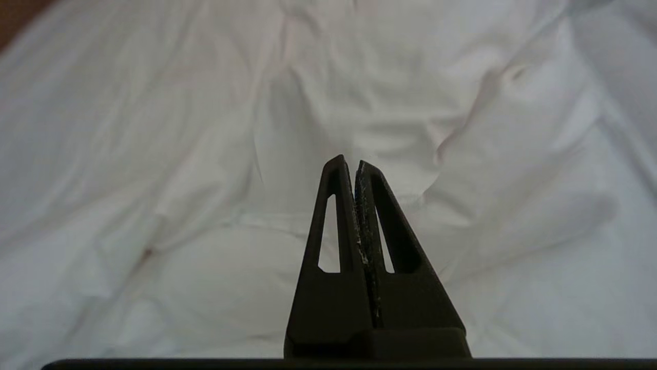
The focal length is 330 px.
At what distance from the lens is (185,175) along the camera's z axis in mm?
436

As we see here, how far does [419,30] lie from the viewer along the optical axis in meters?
0.32

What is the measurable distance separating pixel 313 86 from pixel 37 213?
67.4cm

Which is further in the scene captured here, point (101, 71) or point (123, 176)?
point (101, 71)

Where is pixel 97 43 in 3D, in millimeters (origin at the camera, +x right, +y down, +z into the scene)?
(-721, -445, 1026)

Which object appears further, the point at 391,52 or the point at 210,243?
the point at 210,243

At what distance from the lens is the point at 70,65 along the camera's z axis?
993 mm

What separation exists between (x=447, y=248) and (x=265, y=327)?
24.1cm

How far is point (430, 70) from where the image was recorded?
1.008ft

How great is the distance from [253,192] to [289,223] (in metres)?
0.07

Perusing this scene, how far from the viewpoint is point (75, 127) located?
0.81m

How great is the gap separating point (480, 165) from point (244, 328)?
33.8 cm

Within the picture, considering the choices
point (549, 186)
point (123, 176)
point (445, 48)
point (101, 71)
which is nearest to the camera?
point (445, 48)

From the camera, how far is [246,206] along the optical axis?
45.5 cm

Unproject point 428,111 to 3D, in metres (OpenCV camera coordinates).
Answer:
(0.091, -0.070, 0.307)

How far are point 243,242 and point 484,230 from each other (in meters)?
0.29

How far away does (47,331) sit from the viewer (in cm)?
40.6

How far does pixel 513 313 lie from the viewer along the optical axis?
0.42 meters

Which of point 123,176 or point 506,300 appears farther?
point 123,176

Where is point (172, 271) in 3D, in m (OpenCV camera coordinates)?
(-0.209, 0.112, 0.442)

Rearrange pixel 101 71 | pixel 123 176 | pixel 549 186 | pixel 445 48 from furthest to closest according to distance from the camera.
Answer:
pixel 101 71
pixel 123 176
pixel 549 186
pixel 445 48

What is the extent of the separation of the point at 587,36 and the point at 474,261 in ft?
1.61

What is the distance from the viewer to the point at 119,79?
2.930 ft
